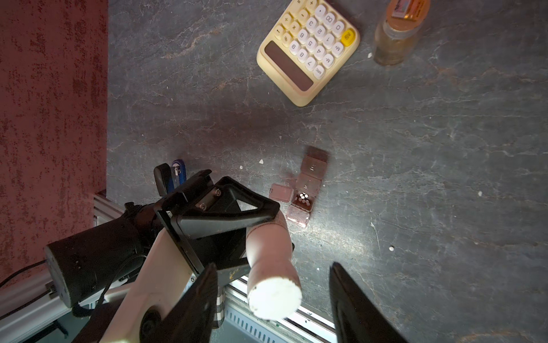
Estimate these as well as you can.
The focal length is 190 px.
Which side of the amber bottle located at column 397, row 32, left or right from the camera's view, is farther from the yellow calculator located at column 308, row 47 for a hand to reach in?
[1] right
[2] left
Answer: [1]
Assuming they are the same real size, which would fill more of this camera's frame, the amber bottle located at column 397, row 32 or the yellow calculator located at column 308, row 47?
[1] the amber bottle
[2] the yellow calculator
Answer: [1]
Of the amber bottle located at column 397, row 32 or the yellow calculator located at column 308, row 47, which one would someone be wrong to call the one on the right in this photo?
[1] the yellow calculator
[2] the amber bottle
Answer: [1]
